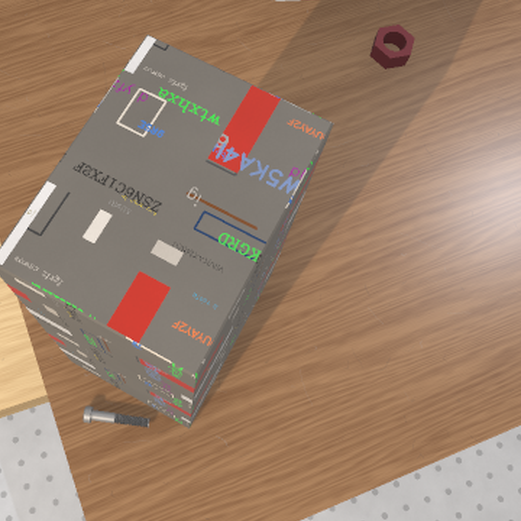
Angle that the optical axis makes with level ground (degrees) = 71°
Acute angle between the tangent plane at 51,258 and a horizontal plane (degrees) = 0°
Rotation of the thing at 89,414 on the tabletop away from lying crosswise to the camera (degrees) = 6°
